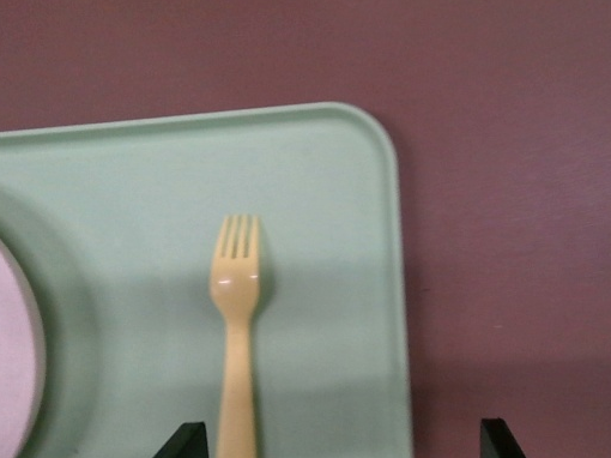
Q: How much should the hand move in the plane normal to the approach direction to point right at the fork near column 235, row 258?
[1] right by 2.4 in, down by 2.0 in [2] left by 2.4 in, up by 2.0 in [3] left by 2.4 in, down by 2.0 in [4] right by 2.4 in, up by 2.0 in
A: 2
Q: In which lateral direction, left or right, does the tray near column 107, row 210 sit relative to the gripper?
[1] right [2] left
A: 2
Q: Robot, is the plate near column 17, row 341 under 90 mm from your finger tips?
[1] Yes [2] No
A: 2
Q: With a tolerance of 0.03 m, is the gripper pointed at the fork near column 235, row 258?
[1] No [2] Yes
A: 1
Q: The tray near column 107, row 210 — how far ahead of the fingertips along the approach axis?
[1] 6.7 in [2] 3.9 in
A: 2
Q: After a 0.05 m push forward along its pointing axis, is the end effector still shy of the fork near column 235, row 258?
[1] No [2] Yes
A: 2
